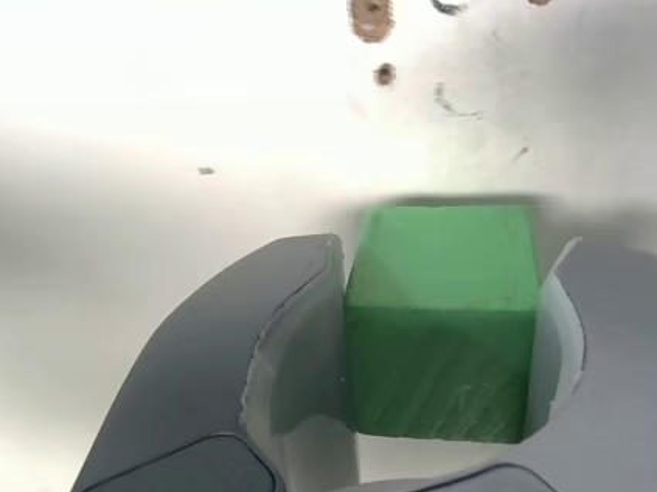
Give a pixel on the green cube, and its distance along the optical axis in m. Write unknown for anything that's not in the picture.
(441, 374), 0.118 meters
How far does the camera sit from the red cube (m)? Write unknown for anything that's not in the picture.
unknown
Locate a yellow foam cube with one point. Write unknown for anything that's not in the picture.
unknown
